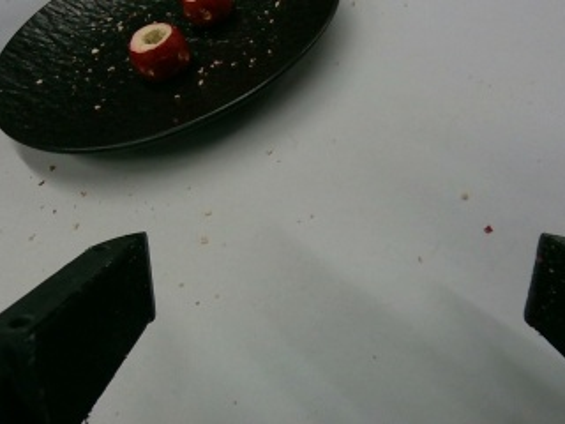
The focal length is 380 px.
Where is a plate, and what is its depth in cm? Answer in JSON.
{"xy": [73, 105], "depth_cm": 20.5}
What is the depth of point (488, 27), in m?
0.195
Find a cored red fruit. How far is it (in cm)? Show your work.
Pixel: (159, 48)
Edge pixels: (132, 64), (184, 38)
Apparent span = sqrt((184 - 132)**2 + (64 - 38)**2) = 58 px
Actual span ~ 3.0 cm
Distance = focal length * actual span / apparent span = 380 * 3.0 / 58 = 19.7 cm
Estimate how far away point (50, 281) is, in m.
0.068
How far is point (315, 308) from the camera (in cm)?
13.1
